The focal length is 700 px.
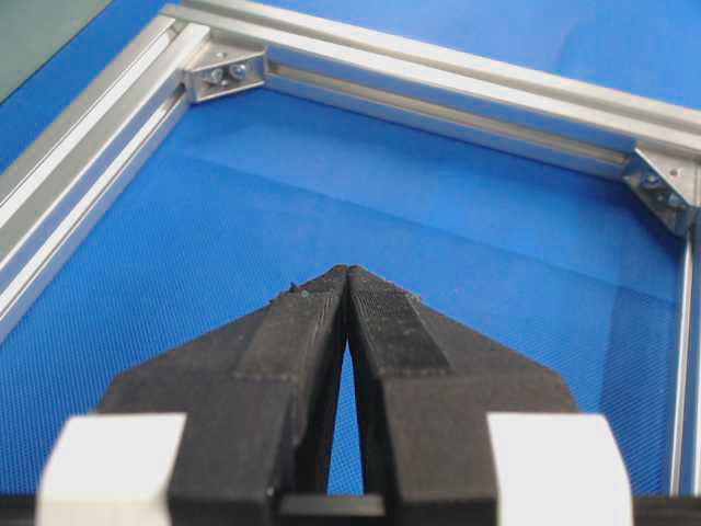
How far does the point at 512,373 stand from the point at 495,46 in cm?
31.5

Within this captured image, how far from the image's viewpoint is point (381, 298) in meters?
0.124

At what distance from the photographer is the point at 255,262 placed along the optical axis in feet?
0.870

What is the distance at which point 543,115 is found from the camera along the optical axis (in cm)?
28.4

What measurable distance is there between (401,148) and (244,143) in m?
0.069

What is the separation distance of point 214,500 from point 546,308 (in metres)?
0.212

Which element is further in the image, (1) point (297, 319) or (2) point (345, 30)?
(2) point (345, 30)

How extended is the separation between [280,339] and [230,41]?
0.801 ft

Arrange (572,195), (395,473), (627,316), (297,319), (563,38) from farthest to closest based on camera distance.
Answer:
(563,38) → (572,195) → (627,316) → (297,319) → (395,473)

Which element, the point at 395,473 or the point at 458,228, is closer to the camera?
the point at 395,473

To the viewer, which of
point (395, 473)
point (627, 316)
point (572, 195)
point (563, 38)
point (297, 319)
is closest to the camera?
point (395, 473)

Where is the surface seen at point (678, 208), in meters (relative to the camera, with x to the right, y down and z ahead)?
(0.132, -0.019, 0.270)

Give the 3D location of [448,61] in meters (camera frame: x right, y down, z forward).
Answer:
(0.047, -0.083, 0.295)

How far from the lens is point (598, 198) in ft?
0.957

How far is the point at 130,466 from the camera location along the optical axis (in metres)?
0.066

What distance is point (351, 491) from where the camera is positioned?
0.209 m

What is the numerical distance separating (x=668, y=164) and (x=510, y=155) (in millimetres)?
65

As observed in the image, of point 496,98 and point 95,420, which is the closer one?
point 95,420

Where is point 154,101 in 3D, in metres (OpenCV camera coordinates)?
(-0.077, -0.066, 0.294)

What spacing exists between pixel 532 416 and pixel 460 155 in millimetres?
245

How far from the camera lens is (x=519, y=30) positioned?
0.373 meters

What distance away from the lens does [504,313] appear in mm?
254

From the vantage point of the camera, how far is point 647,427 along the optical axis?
226 mm
